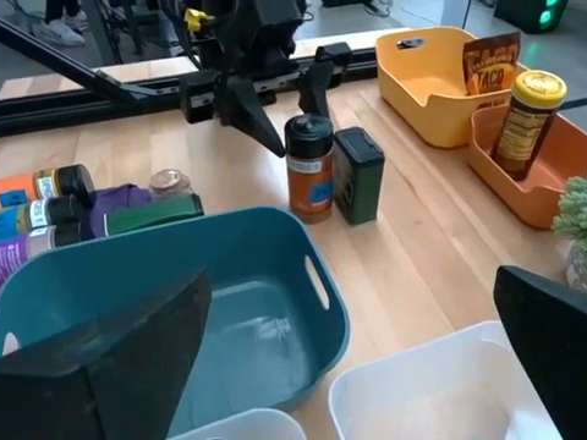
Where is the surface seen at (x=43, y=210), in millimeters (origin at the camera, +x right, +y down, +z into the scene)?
(-236, -8, 386)

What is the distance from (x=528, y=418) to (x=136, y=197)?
41.2 cm

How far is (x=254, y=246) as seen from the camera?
0.339 meters

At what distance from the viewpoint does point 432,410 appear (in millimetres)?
275

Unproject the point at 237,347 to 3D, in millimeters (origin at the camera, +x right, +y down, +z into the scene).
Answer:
(-44, 102, 318)

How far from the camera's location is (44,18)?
2.945 meters

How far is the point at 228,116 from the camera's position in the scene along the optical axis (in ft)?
1.310

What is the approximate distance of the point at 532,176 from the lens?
17.70 inches

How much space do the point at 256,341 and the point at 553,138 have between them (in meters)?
0.406

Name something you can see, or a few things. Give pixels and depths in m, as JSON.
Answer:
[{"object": "black rectangular tin", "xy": [360, 171], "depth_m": 0.364}, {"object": "black lid", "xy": [310, 133], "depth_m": 0.352}]

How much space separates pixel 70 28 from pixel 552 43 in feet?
11.851

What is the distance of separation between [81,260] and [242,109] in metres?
0.191

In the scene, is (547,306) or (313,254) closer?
(547,306)

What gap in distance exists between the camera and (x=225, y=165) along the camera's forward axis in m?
0.501

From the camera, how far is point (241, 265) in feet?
1.141

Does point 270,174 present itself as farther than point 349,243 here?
Yes

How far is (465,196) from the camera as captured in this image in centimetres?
43.8

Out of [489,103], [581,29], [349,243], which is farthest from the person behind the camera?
[581,29]
